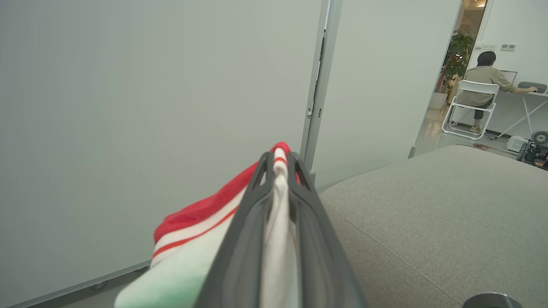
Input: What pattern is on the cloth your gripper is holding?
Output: Stripes
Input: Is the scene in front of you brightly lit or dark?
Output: Brightly lit
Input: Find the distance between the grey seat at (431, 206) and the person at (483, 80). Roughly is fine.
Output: 3240mm
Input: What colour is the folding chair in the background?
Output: The folding chair is white.
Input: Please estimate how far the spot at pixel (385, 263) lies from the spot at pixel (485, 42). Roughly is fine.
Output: 4360mm
